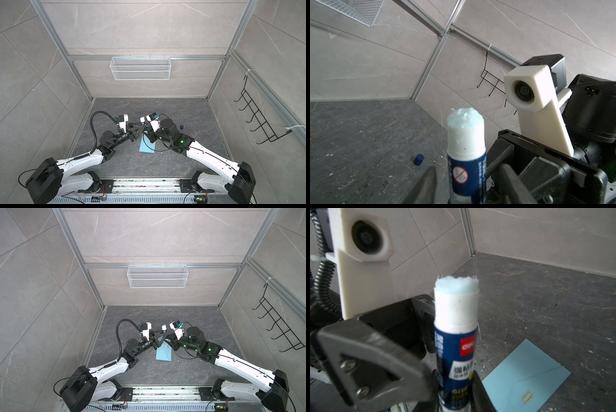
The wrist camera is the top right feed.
Getting the TCP in line with the uncapped glue stick at (466, 161) takes 0.0 cm to the left and 2.4 cm up.
